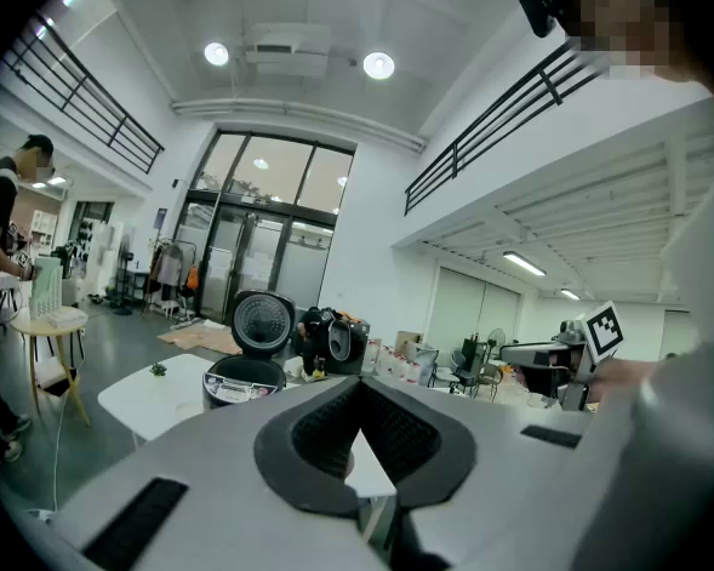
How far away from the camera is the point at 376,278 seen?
139.15 inches

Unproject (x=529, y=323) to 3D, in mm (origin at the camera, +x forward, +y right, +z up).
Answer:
(4470, 5462, -1191)

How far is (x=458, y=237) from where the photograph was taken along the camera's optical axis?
288.7cm

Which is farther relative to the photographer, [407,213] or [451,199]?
[407,213]

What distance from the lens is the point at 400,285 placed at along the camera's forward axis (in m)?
3.625

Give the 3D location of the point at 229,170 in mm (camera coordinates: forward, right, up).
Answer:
(3184, -2808, 2545)

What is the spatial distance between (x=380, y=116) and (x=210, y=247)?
4.406 meters

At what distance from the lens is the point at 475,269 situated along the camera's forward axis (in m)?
4.053

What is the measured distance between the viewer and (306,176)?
11.595 feet

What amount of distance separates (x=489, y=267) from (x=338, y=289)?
3.867m

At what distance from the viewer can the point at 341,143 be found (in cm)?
351.6

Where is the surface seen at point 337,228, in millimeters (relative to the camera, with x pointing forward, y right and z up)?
(3439, -375, 1102)

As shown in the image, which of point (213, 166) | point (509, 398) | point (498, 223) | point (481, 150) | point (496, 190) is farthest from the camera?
point (213, 166)

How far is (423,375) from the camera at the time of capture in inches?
119.87

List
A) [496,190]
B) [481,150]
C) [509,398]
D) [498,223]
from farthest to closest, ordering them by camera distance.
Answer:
[509,398]
[498,223]
[481,150]
[496,190]

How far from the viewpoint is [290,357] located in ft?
9.146

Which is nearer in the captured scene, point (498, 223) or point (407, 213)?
point (498, 223)

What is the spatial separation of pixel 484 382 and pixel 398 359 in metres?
2.110

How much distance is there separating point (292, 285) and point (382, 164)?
3.212m

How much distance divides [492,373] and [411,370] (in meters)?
1.989

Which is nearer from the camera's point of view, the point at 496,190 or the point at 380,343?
the point at 496,190

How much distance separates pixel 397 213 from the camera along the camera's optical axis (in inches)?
141.95

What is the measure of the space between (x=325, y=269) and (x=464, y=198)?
2.521 m
